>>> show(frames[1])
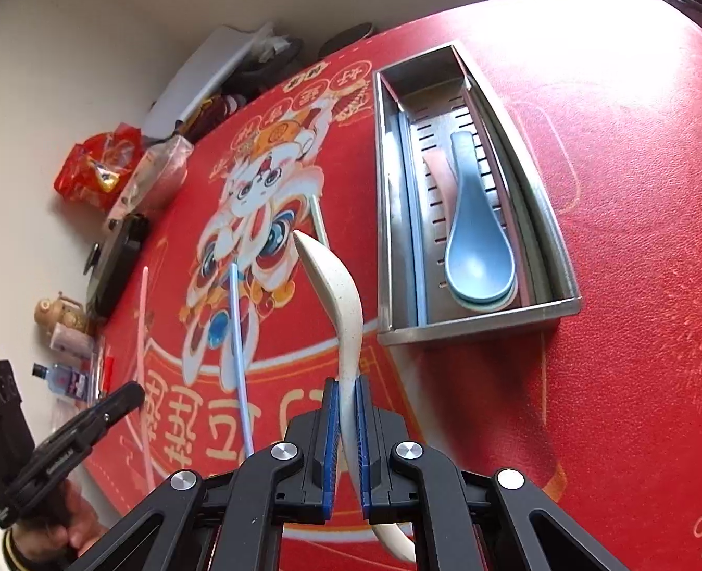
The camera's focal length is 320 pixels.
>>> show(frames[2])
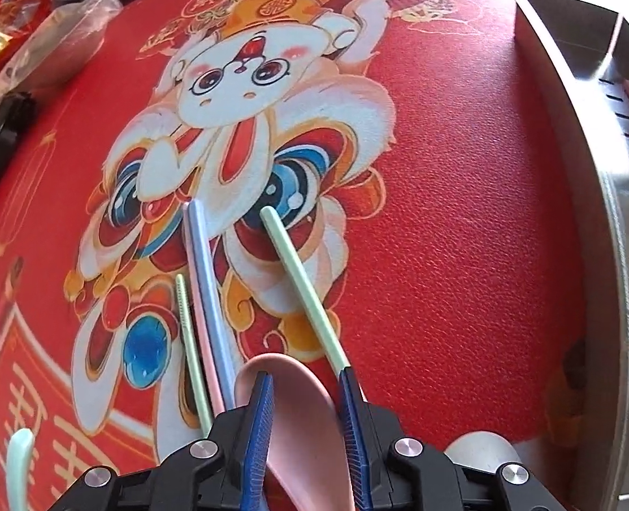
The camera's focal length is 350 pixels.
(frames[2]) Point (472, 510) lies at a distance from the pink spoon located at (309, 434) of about 7.3cm.
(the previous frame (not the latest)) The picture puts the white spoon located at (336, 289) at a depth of 12.0cm.
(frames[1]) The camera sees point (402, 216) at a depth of 20.8cm.
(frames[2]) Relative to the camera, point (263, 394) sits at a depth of 10.2cm.
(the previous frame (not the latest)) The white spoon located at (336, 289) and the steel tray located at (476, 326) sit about 6.3cm from each other.
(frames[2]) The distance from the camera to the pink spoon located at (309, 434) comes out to 11.9cm.
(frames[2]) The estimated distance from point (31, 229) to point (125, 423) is 22.7cm.
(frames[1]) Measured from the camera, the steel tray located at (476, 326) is 13.1cm away.
